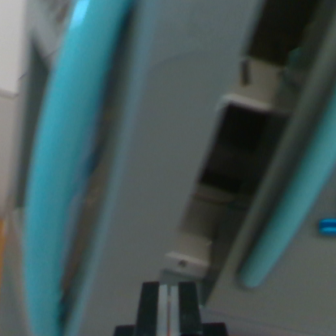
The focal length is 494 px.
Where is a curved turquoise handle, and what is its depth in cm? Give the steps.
Position in the image: (67, 141)
Opposite edges: (37, 128), (92, 141)
Size in the image = √((92 − 37)² + (141 − 128)²) = 57 px
Physical size ≈ 2.4 cm
Depth = focal length × physical size ÷ size in the image = 494 × 2.4 ÷ 57 = 20.8 cm
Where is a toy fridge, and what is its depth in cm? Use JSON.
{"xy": [176, 109], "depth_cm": 21.8}
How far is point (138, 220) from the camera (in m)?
0.25
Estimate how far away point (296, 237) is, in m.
0.39
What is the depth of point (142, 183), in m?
0.24
